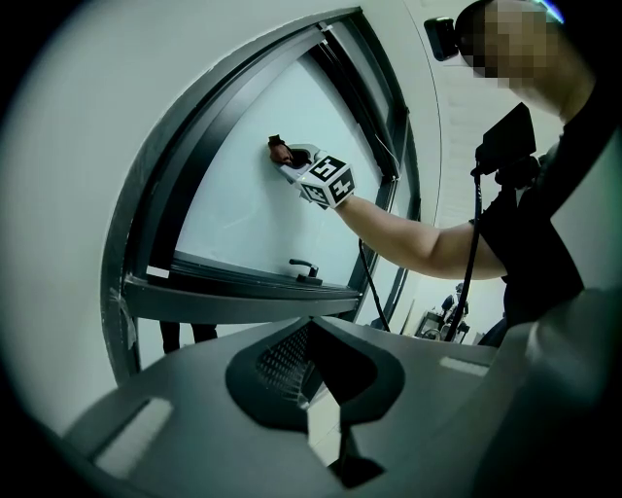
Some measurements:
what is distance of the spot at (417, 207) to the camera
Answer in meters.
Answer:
around 2.181m
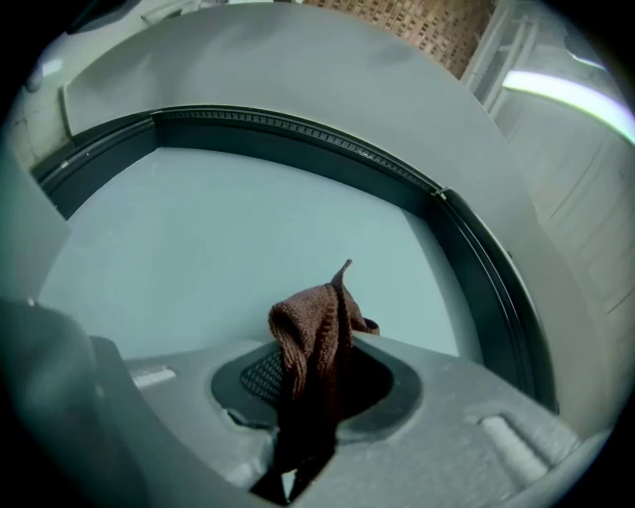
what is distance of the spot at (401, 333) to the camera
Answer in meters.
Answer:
around 0.137m
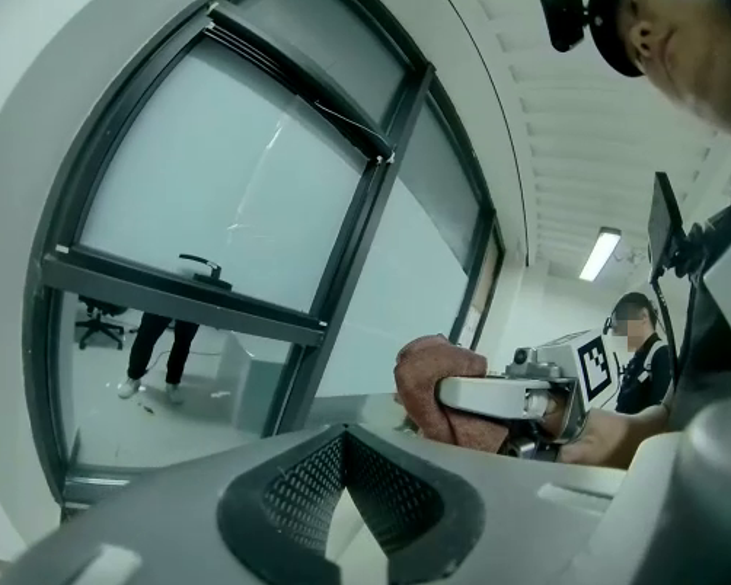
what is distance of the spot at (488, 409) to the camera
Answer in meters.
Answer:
around 0.156m
